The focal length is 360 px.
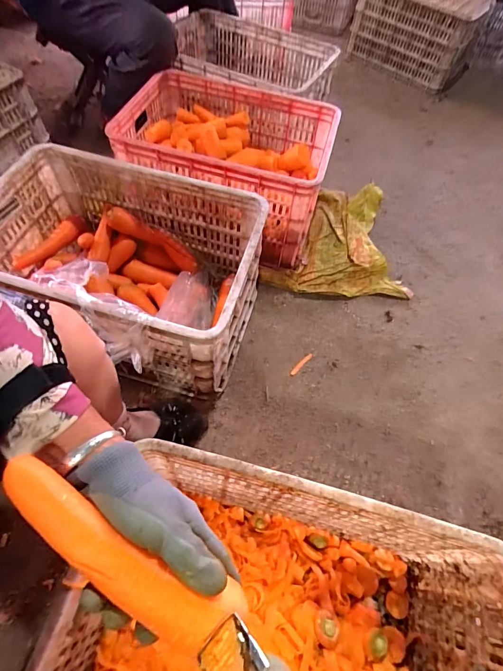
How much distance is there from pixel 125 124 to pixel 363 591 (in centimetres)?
107.6

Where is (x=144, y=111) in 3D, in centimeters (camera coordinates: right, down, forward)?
(-28.3, -59.6, 95.3)

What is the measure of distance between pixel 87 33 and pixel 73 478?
1.220 metres

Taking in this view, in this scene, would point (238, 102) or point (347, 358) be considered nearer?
point (347, 358)

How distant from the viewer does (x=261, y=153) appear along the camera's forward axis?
102.3 cm

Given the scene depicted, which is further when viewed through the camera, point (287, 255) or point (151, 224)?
point (287, 255)

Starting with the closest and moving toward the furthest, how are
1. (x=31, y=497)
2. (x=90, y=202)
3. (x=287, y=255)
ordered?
1. (x=31, y=497)
2. (x=90, y=202)
3. (x=287, y=255)

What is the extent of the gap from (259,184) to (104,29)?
637 mm

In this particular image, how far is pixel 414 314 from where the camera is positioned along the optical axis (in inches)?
36.86

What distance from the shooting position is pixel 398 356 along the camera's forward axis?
877 millimetres

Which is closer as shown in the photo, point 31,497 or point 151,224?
point 31,497

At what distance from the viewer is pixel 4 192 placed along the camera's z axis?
687mm

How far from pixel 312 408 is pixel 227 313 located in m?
0.350

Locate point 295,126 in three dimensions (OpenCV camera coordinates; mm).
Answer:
(121, -574, 987)

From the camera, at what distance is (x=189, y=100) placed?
3.416 feet

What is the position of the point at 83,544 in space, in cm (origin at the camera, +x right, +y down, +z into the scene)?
(-11.4, 14.1, 24.3)

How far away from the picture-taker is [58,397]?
0.276 meters

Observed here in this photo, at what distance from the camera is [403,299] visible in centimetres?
95.6

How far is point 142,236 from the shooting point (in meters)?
0.828

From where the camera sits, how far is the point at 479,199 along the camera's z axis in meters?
1.198

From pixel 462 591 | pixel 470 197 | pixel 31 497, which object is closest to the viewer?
pixel 31 497

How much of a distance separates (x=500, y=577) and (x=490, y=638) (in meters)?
0.071

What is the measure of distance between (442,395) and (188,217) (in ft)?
2.325
